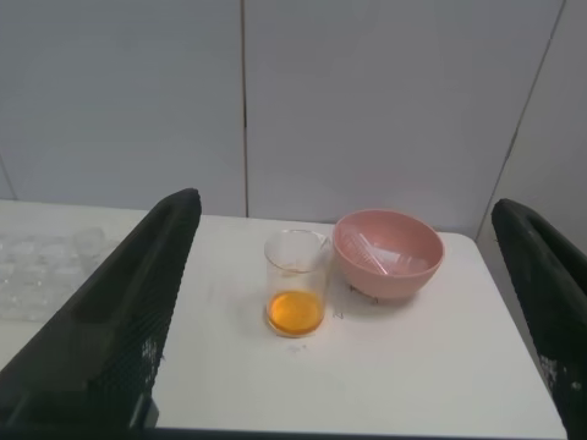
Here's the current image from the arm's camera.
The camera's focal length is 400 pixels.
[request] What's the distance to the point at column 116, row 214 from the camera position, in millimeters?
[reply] 686 millimetres
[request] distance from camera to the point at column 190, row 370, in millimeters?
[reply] 435 millimetres
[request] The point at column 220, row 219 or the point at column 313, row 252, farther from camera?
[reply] the point at column 220, row 219
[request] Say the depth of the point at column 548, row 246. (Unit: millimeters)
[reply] 96 millimetres
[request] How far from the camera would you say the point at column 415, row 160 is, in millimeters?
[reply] 610 millimetres
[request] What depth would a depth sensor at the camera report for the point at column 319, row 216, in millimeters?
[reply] 680 millimetres
